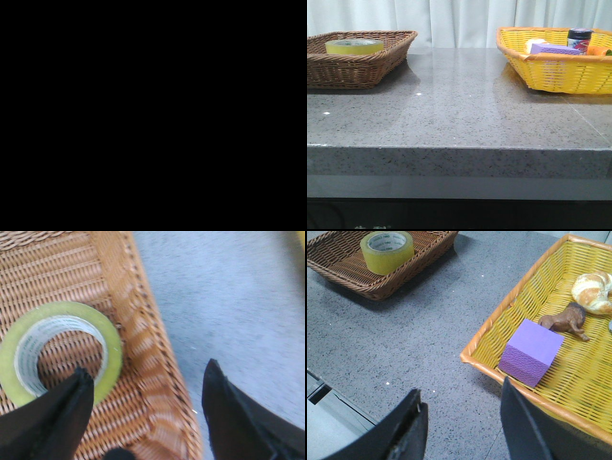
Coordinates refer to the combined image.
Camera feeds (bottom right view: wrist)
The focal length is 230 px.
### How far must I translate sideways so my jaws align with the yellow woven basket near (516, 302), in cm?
9.6 centimetres to the right, roughly.

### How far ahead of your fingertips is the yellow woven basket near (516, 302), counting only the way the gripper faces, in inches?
Roughly 11.9 inches ahead of the tips.

